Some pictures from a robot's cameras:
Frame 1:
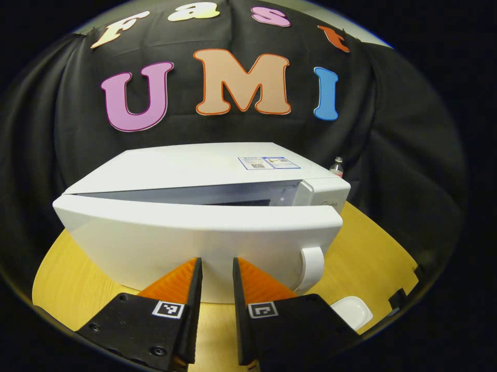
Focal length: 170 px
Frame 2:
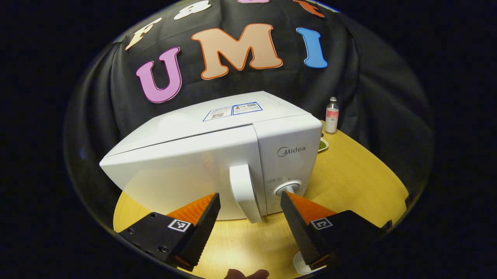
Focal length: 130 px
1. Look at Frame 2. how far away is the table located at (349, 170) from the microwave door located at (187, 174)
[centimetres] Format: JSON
{"result_cm": 43.6}
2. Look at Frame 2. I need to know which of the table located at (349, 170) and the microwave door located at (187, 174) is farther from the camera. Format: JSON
{"result": "table"}
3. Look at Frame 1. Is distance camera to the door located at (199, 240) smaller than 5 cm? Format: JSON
{"result": false}
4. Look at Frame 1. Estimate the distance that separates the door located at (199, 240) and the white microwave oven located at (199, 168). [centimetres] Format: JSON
{"result_cm": 12.3}
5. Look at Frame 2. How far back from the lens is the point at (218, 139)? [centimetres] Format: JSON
{"result_cm": 11.8}
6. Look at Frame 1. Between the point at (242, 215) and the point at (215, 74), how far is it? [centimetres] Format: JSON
{"result_cm": 54.2}
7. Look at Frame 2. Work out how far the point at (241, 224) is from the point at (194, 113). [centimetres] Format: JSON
{"result_cm": 28.8}
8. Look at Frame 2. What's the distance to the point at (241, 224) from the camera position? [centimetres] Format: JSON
{"result_cm": 21.9}
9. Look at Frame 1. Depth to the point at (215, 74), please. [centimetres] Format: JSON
{"result_cm": 42.3}
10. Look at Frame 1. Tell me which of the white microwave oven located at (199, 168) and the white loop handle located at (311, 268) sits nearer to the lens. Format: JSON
{"result": "white loop handle"}
